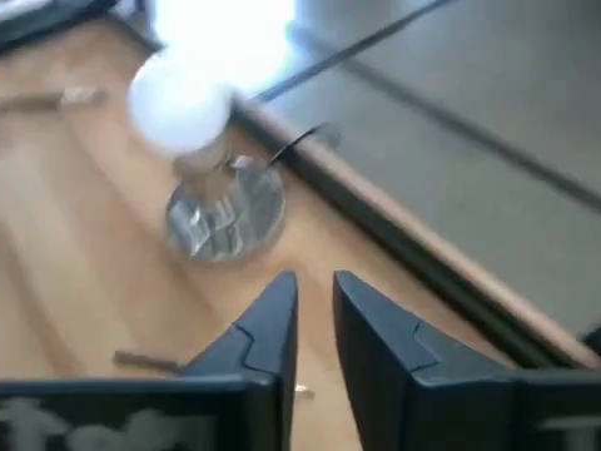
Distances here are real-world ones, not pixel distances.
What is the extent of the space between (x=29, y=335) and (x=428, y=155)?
1488 millimetres

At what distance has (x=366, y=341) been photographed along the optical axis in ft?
0.26

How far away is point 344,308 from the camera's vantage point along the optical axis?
0.09 metres

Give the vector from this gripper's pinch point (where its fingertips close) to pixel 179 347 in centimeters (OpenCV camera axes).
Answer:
(-9.1, 6.8, 17.2)

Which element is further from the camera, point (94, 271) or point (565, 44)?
point (565, 44)

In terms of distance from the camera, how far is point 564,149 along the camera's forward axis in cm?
155.3

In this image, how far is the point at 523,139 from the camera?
5.229 ft

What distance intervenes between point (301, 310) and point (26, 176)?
1.016 ft

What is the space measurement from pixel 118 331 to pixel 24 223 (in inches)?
6.06

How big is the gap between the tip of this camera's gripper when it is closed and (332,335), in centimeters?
18.4

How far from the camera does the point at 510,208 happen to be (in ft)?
4.62

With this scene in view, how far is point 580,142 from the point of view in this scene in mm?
1570

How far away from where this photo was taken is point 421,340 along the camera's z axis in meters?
0.07

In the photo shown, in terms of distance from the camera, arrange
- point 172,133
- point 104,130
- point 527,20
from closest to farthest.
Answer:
1. point 172,133
2. point 104,130
3. point 527,20

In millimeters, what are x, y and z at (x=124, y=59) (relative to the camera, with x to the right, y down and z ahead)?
(-225, -212, 507)

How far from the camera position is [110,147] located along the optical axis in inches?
16.09

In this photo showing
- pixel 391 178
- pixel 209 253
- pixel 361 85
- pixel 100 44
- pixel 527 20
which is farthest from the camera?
pixel 527 20

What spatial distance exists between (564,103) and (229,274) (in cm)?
187.0

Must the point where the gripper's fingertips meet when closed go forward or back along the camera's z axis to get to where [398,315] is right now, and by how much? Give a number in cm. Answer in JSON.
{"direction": "back", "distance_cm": 3.0}

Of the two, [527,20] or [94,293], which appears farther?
[527,20]

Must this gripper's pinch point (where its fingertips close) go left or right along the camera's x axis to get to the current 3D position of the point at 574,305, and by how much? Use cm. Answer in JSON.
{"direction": "right", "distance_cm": 78.1}

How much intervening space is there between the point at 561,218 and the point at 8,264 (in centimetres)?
152.3

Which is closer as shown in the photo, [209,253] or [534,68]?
[209,253]

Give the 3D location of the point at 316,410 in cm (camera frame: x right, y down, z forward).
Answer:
(0.9, 11.5, 25.5)

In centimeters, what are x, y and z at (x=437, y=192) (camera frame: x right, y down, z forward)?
(48.3, -11.8, 146.2)

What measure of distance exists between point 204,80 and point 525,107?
71.29 inches

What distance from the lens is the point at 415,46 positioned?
2001 millimetres
